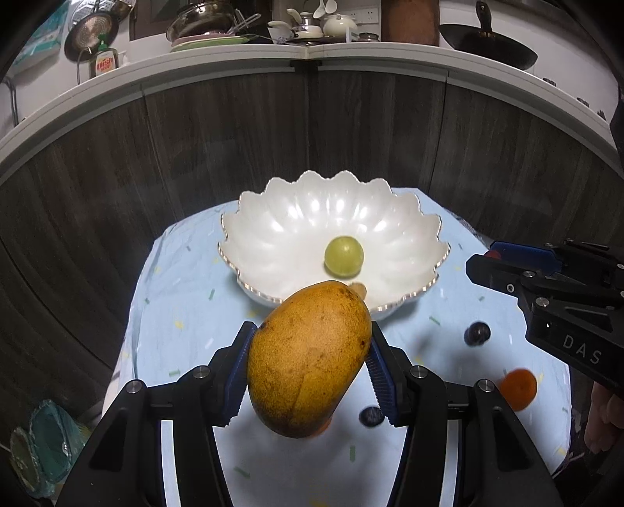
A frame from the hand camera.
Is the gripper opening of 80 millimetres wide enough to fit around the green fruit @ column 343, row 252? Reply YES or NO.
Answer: YES
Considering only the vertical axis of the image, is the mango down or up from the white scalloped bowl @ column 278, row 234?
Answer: Down
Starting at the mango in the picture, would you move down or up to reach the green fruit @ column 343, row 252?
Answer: Up
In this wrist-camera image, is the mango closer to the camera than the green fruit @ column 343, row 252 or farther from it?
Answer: Closer
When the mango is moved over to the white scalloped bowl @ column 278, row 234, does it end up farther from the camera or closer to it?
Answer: Farther
